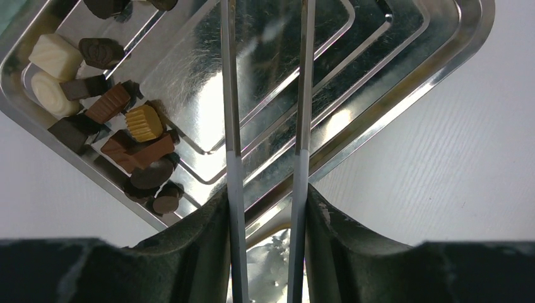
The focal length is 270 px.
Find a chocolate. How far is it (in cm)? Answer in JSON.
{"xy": [103, 52], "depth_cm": 20.3}
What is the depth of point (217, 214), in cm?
9.8
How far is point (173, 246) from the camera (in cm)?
6.7
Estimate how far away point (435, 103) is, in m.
0.246
